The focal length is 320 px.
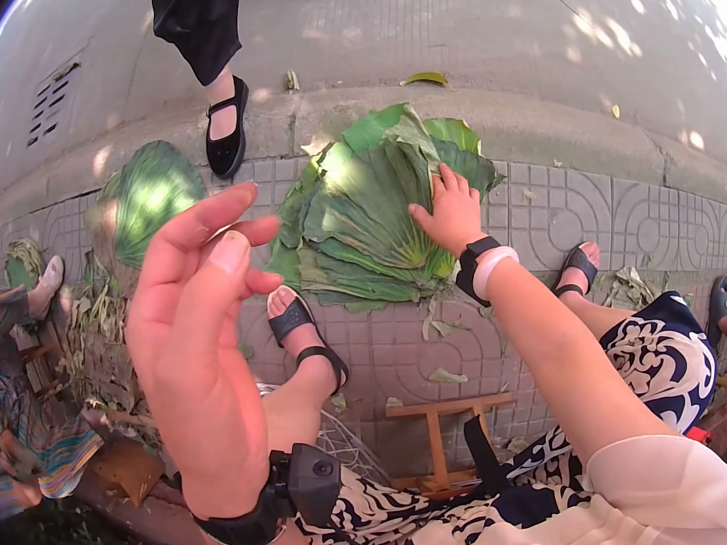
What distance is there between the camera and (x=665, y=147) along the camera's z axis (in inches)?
23.15

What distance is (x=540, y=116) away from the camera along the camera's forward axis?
1.986 feet

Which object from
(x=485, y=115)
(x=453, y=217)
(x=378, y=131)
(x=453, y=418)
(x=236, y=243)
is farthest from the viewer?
(x=453, y=418)

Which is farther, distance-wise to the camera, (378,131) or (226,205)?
(378,131)

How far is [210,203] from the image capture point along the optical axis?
0.14 meters

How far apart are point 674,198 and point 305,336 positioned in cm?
104.9

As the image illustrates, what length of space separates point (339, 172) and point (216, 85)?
318 millimetres

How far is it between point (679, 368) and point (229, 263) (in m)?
0.38

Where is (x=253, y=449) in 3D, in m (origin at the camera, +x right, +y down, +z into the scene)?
(-0.059, 0.086, 0.137)

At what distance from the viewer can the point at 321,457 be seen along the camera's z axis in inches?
6.41

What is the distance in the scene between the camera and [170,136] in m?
0.63

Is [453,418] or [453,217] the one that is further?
[453,418]

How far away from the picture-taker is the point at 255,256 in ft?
2.17

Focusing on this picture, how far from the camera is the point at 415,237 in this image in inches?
22.21

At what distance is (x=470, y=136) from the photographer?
513mm

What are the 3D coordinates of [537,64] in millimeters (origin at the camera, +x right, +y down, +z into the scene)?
(437, -574, 642)

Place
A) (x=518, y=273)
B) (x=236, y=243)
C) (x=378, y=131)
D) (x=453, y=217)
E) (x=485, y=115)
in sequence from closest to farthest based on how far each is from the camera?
(x=236, y=243)
(x=518, y=273)
(x=453, y=217)
(x=378, y=131)
(x=485, y=115)

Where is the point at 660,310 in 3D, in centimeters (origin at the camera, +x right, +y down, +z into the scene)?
(35.8, 4.6, 26.7)

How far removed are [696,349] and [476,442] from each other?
32.4 cm

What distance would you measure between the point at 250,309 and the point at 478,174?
53.9 centimetres

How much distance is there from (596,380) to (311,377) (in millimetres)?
414

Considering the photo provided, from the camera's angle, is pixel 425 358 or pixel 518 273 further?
pixel 425 358

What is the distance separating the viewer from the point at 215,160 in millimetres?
586
